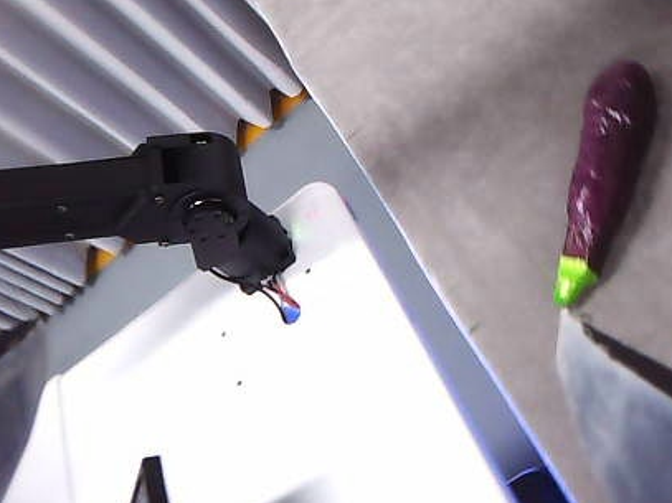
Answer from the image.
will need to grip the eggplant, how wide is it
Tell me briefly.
The eggplant has a width of 4 centimeters.
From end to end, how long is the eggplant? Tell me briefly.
Measured along its longest side, the eggplant is about 16 centimeters.
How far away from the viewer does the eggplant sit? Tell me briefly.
The distance from the camera to the eggplant is 48 centimeters.
